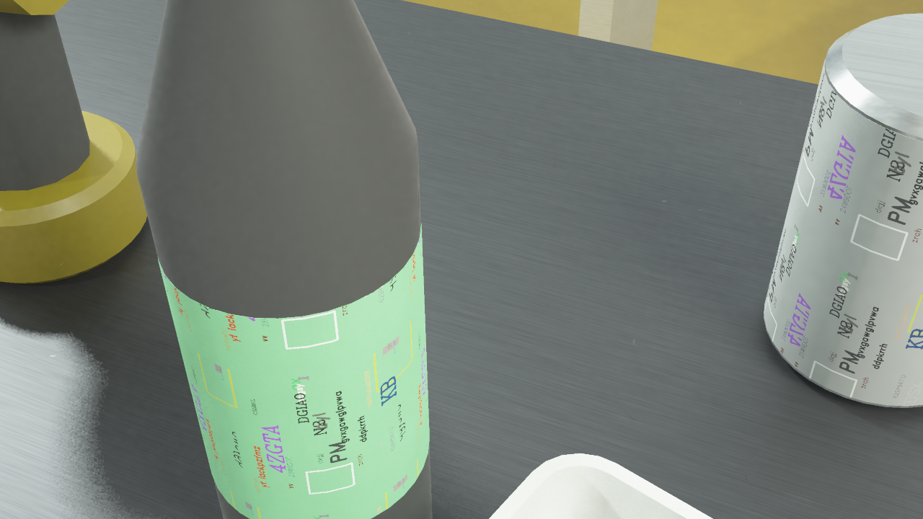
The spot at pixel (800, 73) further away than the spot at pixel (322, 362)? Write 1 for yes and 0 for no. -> 1
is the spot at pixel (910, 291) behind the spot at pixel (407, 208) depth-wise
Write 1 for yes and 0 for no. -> 1
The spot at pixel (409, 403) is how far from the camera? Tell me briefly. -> 25.9 centimetres, roughly.
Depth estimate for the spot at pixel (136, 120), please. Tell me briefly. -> 48.9 centimetres.
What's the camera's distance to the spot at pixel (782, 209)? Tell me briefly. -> It's 43.5 centimetres away.
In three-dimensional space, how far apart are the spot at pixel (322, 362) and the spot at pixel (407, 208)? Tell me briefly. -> Straight line: 3.9 centimetres.
